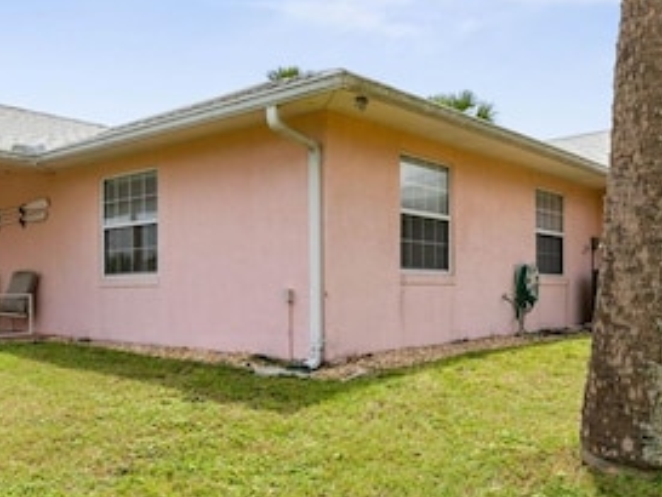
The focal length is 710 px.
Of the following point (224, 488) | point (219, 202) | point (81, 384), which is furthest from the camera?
point (219, 202)

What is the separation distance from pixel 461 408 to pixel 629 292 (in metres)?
1.80

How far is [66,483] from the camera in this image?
4.04 m

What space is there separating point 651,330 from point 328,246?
3.63 metres

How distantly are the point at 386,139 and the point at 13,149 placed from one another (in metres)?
5.14

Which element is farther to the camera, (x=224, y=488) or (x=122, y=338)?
(x=122, y=338)

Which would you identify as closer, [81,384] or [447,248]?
[81,384]

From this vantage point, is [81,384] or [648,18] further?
[81,384]

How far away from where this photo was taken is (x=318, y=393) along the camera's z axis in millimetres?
6068

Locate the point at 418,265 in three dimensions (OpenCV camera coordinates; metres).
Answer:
(1.00, 0.23, 8.82)

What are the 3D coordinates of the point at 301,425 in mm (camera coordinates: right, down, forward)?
(-231, 1307, 5171)

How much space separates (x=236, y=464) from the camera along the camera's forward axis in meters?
4.39

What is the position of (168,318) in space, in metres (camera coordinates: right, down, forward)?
(-2.08, 0.90, 8.76)

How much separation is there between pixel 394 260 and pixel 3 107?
336 inches

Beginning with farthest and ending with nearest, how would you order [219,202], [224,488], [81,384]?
[219,202] → [81,384] → [224,488]

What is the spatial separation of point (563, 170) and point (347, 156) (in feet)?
16.6

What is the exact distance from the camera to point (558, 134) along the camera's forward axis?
16733 millimetres

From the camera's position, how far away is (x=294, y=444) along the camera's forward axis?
15.6 ft

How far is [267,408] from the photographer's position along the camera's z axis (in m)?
5.59

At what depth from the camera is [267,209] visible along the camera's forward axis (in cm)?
778

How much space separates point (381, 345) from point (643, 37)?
14.7 feet

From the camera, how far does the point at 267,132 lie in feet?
25.4

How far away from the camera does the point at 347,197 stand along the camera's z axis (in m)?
7.63
